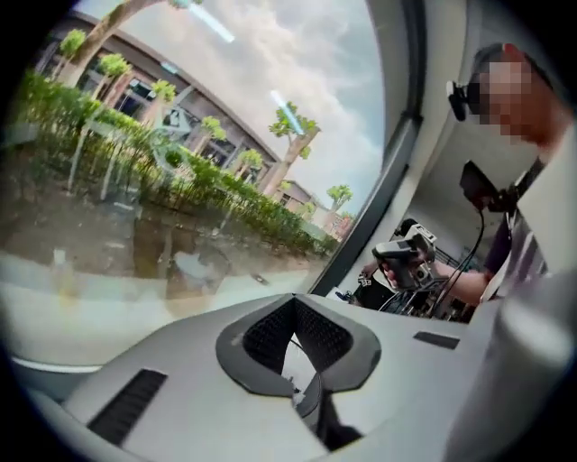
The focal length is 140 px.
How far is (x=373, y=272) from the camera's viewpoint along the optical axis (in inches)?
48.30

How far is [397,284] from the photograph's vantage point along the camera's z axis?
0.241 metres

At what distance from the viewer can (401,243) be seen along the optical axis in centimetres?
24.1

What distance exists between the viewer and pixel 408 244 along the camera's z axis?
240mm

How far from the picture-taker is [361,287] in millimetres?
1267

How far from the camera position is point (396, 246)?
0.239 meters

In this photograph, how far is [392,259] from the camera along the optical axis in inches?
10.22

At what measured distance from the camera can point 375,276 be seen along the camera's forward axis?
1.201 meters
